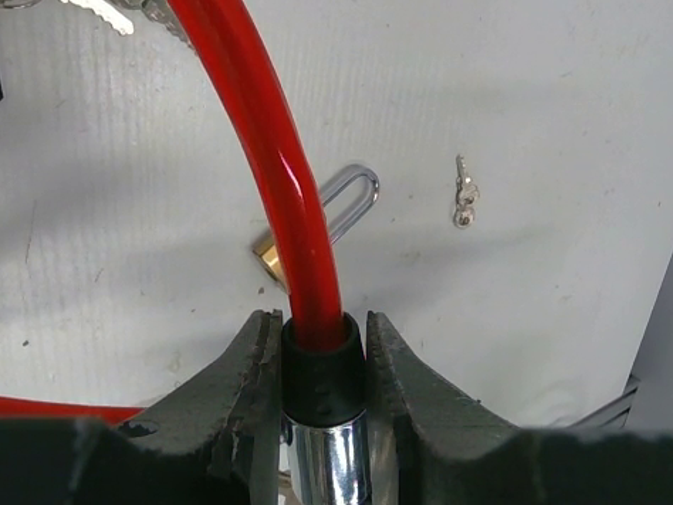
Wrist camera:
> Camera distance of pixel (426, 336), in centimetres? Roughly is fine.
37 cm from the camera.
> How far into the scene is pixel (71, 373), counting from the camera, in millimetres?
It's 226 mm away.
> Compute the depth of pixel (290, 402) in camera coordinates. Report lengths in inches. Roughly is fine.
Somewhere near 5 in.
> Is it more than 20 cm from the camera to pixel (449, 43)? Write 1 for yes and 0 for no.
1
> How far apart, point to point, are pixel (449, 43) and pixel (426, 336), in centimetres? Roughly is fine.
About 18 cm.
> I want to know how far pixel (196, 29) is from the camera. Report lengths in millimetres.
Somewhere near 102 mm.
